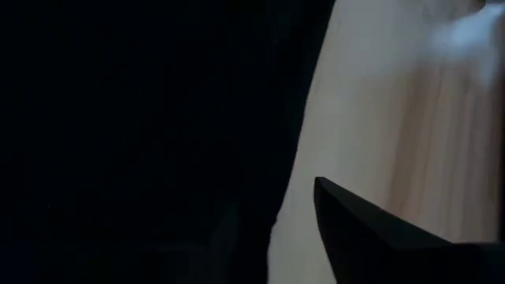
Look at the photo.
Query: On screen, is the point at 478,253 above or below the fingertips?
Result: below
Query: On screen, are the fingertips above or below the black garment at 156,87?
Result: below
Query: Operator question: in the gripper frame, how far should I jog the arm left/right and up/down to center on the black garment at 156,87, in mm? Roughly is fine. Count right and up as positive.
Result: [-48, 41]
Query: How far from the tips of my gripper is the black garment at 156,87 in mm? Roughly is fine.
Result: 63
